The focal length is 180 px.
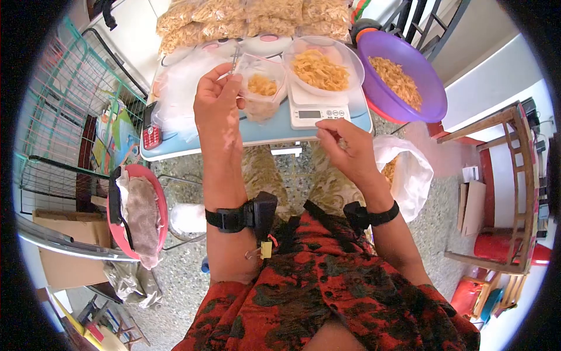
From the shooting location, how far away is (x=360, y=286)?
0.200m

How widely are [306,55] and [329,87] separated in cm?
9.7

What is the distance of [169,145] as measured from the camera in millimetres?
341

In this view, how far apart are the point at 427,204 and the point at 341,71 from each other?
1102 mm

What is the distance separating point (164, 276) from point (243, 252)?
991mm

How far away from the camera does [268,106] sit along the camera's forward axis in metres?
0.313

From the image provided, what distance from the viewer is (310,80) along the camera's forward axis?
33.2 cm

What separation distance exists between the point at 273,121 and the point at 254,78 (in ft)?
0.357

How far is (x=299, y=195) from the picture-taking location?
873mm

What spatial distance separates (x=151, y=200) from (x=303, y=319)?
0.420m

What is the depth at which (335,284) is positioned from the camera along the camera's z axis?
212 mm

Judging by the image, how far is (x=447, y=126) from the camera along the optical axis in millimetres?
857

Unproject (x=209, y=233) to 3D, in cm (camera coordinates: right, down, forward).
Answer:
(-11.7, 8.6, 24.4)

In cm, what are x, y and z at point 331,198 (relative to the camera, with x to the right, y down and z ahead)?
(12.3, 6.4, 49.8)

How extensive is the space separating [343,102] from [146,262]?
0.660 meters

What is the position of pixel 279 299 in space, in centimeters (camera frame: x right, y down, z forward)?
(-1.0, 15.4, 18.6)

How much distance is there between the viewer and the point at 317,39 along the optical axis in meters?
0.427

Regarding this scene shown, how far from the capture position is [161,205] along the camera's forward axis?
0.405m

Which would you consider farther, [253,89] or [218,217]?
[253,89]
